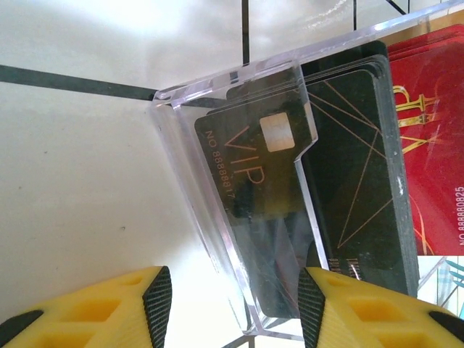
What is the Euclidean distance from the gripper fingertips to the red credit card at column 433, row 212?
82 mm

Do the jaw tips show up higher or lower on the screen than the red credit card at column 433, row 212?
lower

